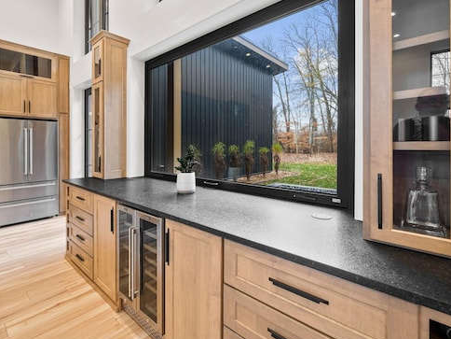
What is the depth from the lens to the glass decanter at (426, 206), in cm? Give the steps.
Opposite edges: (424, 166), (424, 233)
True size parallel to the image plane ≈ 24.3 cm
Size in pixels = 233 − 166 = 67 px
Focal length ≈ 240 px
Depth = focal length × true size ÷ size in pixels = 240 × 24.3 ÷ 67 = 87.0 cm
